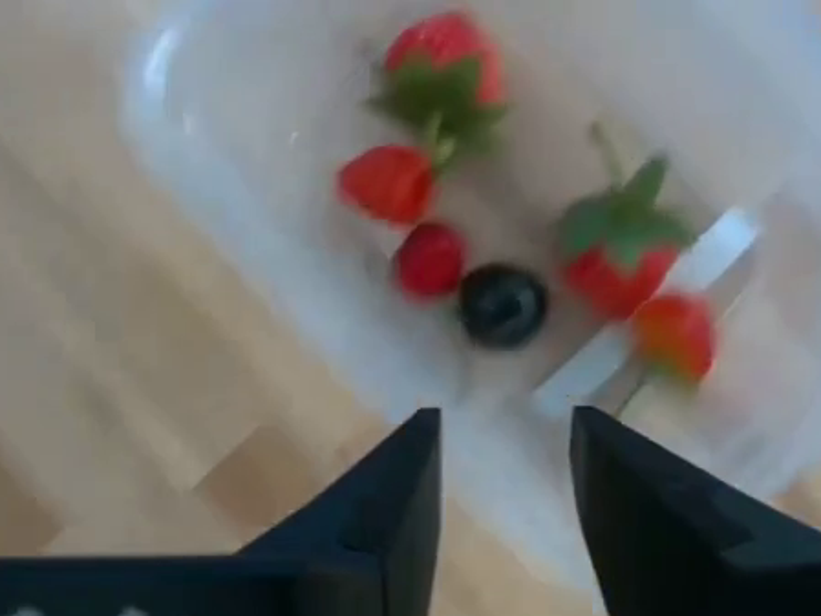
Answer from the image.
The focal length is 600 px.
How far ahead of the fingertips, in the direction they point, is the tupperware at (812, 238)? No need to be exact.
8 cm

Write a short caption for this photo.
A dark gripper reaches toward a clear container holding red berries and one dark round berry.

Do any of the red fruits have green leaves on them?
Yes, some do.

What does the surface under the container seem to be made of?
It seems to be made of light-coloured wood.

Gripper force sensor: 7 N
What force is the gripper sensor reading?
The gripper force sensor reads 7 N.

how far left right up down to get on the tupperware at (812, 238)
No need to be exact.
Right: 10 cm, then up: 2 cm

